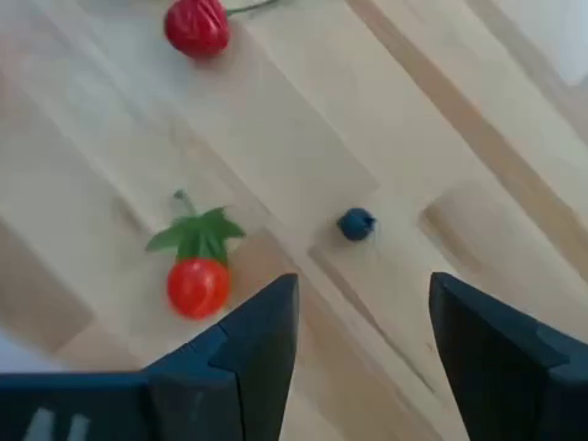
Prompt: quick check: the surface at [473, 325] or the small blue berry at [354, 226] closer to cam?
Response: the surface at [473, 325]

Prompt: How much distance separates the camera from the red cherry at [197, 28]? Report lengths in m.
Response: 0.164 meters

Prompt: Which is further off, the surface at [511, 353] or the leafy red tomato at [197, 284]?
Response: the leafy red tomato at [197, 284]

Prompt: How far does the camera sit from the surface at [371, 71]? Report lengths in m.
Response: 0.177 meters

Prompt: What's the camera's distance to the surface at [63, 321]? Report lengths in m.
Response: 0.182 meters

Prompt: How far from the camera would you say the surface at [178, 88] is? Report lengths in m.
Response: 0.179 meters

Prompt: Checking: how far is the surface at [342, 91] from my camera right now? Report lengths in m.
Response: 0.178 meters

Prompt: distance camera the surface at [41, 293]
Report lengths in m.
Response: 0.183 meters

